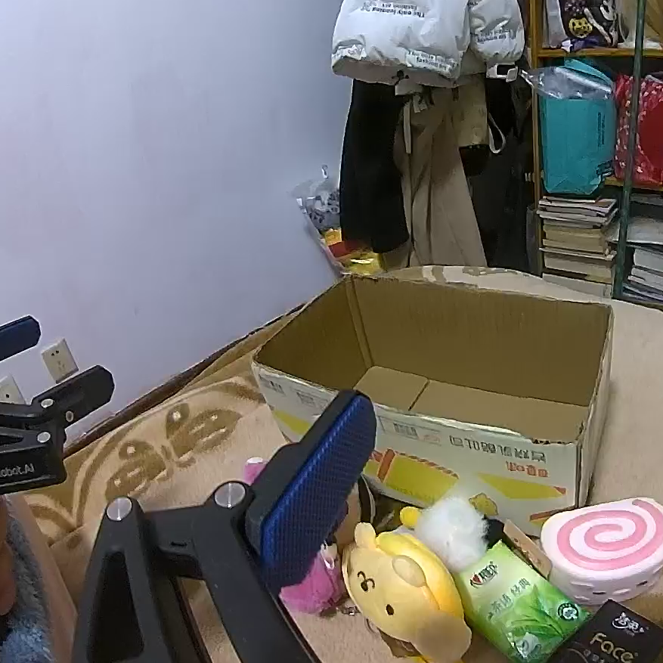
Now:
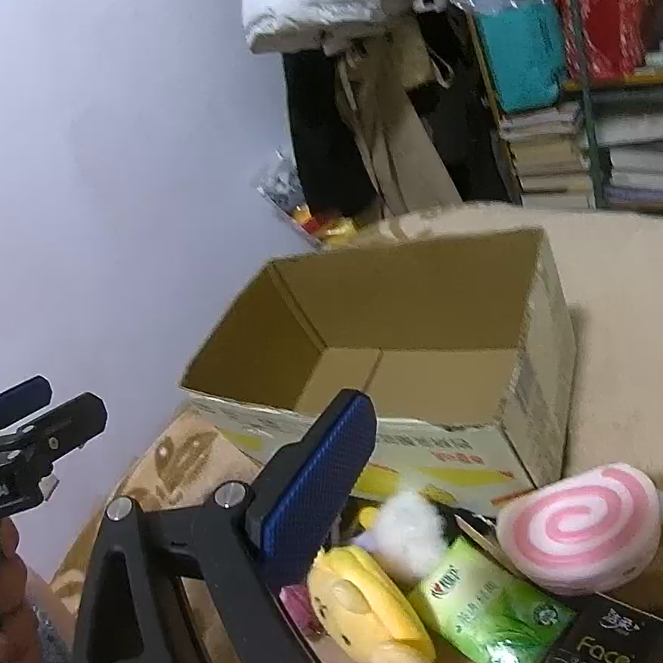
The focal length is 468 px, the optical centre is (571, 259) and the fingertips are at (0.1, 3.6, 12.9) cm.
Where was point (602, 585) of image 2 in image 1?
[617, 593]
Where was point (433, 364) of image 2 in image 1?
[477, 401]
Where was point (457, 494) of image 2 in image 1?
[502, 505]
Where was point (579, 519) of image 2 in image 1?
[612, 533]
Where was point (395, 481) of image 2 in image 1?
[449, 486]
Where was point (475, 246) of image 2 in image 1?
[552, 307]
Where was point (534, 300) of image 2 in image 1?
[604, 360]
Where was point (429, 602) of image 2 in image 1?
[467, 590]
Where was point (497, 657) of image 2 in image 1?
[520, 642]
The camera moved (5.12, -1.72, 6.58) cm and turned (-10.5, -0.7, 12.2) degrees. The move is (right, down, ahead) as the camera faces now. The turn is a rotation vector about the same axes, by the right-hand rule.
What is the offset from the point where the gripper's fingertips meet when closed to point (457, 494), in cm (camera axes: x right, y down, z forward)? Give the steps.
In image 1: (502, 505)
Lens distortion: too large to triangulate
Depth by eye ~ 23.0 cm
Right of the camera ~ -6.3 cm
Down from the camera ~ 13.0 cm
Offset = (right, down, depth) - fingertips = (-6.3, 13.0, 23.0) - (0.1, 3.6, 12.9) = (-6.4, 9.4, 10.1) cm
Between the fingers? no
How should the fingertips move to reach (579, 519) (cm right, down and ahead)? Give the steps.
In image 1: (612, 533)
Lens distortion: too large to triangulate
Depth by eye ~ 19.5 cm
Right of the camera ~ 0.4 cm
Down from the camera ~ 12.2 cm
Offset = (right, down, depth) - fingertips = (0.4, 12.2, 19.5) - (0.1, 3.6, 12.9) = (0.3, 8.6, 6.6) cm
Between the fingers? no
